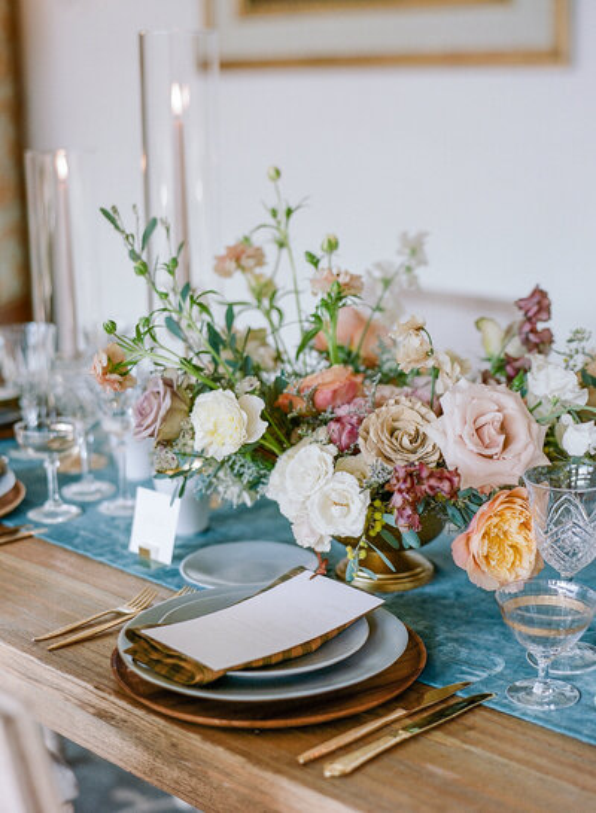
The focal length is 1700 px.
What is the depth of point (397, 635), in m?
1.717
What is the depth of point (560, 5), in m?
3.181
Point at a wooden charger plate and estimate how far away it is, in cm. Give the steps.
Location: (279, 709)
Opposite edges: (121, 688), (419, 673)
Size in the image = sqrt((419 - 121)^2 + (688 - 673)^2) = 298 px
Physical size ≈ 28.0 cm
Depth = focal length * physical size / size in the image = 1700 * 28.0 / 298 = 159.7 cm
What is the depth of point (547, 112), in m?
3.287
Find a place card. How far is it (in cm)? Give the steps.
Location: (265, 621)
Opposite edges: (149, 636), (382, 600)
Size in the image = sqrt((382 - 149)^2 + (636 - 600)^2) = 236 px
Physical size ≈ 23.7 cm
Depth = focal length * physical size / size in the image = 1700 * 23.7 / 236 = 170.7 cm
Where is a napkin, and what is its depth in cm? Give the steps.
Location: (206, 672)
Opposite edges: (134, 660), (379, 600)
Size in the image = sqrt((379 - 134)^2 + (660 - 600)^2) = 252 px
Physical size ≈ 24.3 cm
Depth = focal length * physical size / size in the image = 1700 * 24.3 / 252 = 163.9 cm
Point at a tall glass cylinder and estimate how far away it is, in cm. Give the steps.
Location: (182, 146)
Opposite edges: (176, 33), (194, 286)
Size in the image = sqrt((194 - 176)^2 + (286 - 33)^2) = 254 px
Physical size ≈ 36.6 cm
Depth = focal length * physical size / size in the image = 1700 * 36.6 / 254 = 245.0 cm
